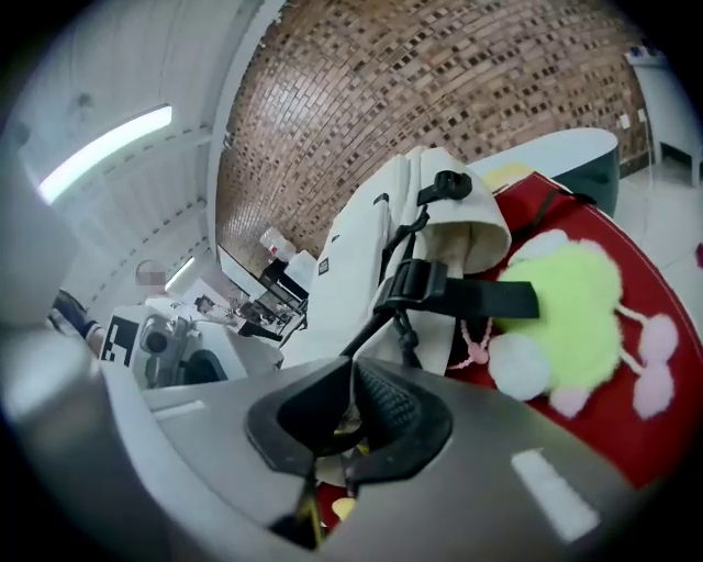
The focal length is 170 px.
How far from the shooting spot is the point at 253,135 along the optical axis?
3.727 feet

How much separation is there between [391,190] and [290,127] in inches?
58.18

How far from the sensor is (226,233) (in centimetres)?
256.2

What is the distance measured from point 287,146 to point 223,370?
5.477ft

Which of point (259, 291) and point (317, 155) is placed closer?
point (317, 155)

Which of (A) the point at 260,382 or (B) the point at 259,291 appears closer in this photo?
(A) the point at 260,382

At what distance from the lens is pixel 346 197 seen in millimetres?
1357

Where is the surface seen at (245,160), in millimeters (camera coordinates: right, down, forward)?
(-1177, -1230, 1370)

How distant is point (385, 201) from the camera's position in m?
0.20

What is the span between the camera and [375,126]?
879mm

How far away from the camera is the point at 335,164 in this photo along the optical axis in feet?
3.83

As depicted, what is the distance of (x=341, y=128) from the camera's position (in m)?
0.95

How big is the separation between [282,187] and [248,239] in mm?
1426

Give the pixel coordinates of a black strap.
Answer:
(483, 296)

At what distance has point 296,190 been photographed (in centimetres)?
147.2

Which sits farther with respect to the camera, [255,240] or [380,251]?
[255,240]

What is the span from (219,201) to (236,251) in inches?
46.64

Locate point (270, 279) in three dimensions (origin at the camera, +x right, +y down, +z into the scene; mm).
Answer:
(-1157, 53, 2120)
